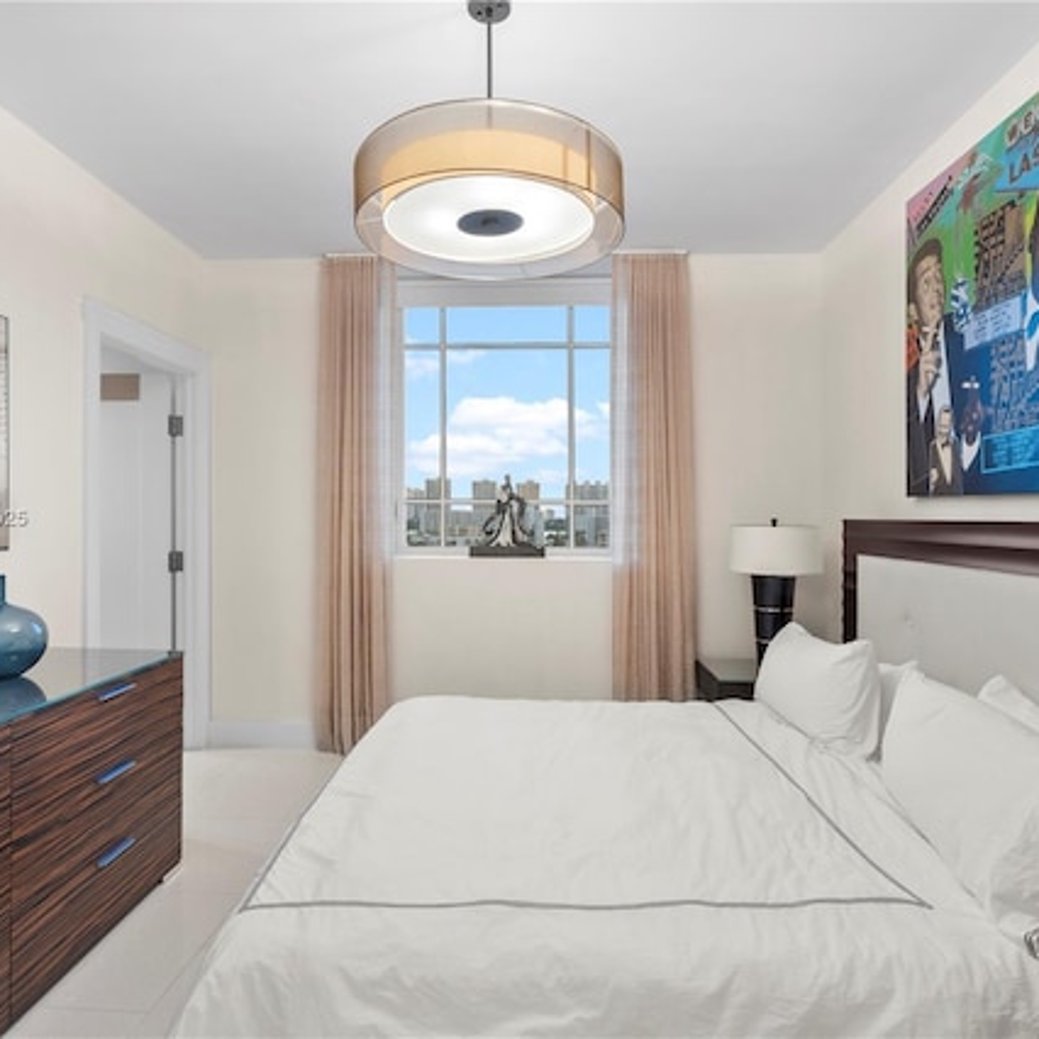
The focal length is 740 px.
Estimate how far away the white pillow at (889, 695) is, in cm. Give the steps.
Edges: (880, 663), (882, 733)
True size ≈ 22.8 cm
Apparent size = √((882 - 880)² + (733 - 663)²) = 70 px
Distance from the camera = focal length · true size / apparent size = 740 · 22.8 / 70 = 241.0 cm
